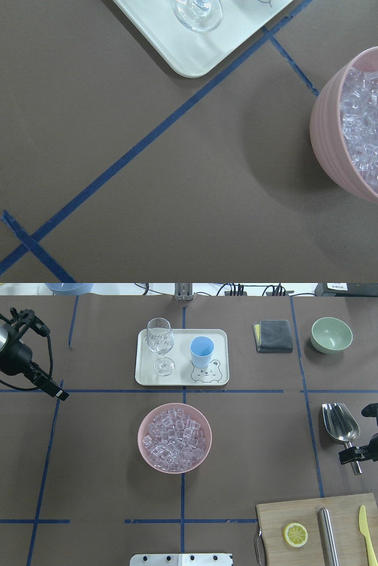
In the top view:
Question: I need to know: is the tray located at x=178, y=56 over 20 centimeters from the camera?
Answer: yes

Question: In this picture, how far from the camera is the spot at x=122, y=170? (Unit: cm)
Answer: Approximately 31.1 centimeters.

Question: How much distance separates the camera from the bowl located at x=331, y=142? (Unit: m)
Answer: Close to 0.314 meters.

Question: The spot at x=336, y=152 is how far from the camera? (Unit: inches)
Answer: Somewhere near 12.2 inches.

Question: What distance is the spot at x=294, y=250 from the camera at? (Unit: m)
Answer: The spot at x=294, y=250 sits about 0.358 meters away.

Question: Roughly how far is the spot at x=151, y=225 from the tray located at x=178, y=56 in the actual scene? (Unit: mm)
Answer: approx 210 millimeters

